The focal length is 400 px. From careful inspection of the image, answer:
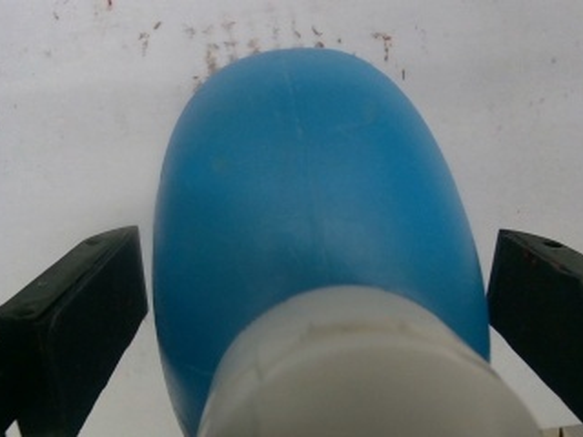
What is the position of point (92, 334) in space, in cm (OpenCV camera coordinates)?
(-3.7, 2.2, 7.2)

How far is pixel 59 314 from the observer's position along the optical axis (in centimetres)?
6.1

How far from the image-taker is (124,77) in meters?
0.201

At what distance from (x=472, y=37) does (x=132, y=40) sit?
0.583 feet

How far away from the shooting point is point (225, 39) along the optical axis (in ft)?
0.662

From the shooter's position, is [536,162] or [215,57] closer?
[215,57]

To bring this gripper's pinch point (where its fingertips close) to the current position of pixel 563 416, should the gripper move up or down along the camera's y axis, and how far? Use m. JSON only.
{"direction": "down", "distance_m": 0.117}

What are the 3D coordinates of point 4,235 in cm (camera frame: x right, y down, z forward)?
(-15.9, 1.0, 21.0)

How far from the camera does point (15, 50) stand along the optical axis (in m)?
0.195

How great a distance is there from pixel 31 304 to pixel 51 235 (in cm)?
17.7

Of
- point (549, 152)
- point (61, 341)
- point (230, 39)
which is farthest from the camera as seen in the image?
point (549, 152)

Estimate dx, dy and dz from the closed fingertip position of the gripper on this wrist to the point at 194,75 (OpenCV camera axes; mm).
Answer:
(-56, -82, 91)

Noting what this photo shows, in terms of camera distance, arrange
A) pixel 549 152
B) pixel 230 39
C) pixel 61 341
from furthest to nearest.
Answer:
1. pixel 549 152
2. pixel 230 39
3. pixel 61 341

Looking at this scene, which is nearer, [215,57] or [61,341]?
[61,341]

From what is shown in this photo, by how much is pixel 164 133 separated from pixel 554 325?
0.187 metres

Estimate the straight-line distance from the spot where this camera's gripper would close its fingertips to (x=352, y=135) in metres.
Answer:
0.062

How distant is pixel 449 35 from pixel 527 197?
0.328 feet

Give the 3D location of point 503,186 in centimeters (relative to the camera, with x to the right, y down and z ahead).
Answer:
(11.9, -1.8, 22.6)

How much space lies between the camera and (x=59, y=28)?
0.195 m

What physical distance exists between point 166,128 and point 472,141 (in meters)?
0.166

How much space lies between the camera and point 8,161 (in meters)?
0.203

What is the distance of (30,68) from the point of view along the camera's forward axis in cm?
19.7

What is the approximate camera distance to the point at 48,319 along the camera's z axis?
0.059 meters

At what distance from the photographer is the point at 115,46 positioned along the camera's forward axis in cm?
19.8

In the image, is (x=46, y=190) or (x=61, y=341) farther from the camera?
(x=46, y=190)

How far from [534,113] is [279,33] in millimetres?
145

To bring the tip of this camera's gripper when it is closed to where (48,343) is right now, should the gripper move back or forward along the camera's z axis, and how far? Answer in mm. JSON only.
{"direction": "back", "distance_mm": 54}
